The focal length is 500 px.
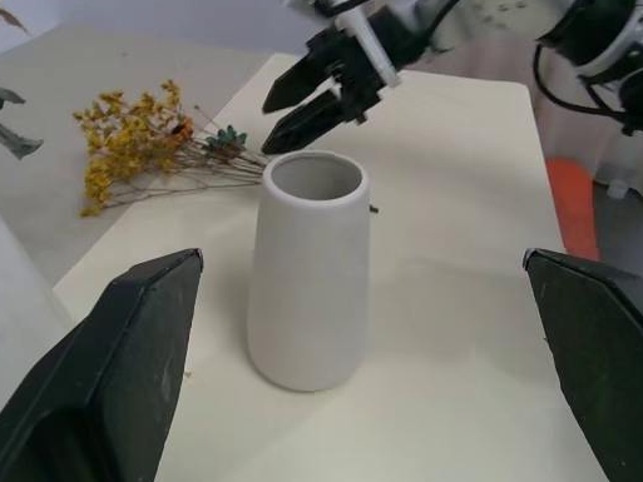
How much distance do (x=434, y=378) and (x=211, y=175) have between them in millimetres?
298

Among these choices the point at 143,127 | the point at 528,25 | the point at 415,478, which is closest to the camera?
the point at 415,478

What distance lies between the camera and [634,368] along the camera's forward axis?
7.0 centimetres

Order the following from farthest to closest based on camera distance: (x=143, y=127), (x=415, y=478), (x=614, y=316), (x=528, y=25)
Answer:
1. (x=143, y=127)
2. (x=528, y=25)
3. (x=415, y=478)
4. (x=614, y=316)

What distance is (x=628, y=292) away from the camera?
2.95 inches

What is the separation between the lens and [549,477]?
0.278m

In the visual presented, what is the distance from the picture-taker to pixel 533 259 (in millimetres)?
98

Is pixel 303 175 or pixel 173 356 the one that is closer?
pixel 173 356

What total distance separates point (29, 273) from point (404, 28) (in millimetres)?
298

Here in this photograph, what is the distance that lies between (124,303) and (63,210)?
0.431m

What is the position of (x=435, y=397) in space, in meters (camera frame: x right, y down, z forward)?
(0.073, 0.100, 0.316)

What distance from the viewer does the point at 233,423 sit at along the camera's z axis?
0.298m

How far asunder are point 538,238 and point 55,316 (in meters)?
0.384

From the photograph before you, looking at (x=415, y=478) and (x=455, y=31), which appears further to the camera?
(x=455, y=31)

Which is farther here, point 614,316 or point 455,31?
point 455,31

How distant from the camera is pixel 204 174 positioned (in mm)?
496

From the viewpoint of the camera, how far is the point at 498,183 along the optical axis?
0.510 meters

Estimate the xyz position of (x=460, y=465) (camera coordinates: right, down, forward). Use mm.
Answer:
(79, 128, 283)

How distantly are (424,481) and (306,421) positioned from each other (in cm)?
7.5

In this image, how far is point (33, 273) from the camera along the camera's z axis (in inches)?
9.30

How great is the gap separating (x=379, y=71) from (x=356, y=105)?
0.031 metres

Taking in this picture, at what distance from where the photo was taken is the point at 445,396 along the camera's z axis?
1.038ft

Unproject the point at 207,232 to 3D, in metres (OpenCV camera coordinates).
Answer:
(-0.101, -0.008, 0.434)
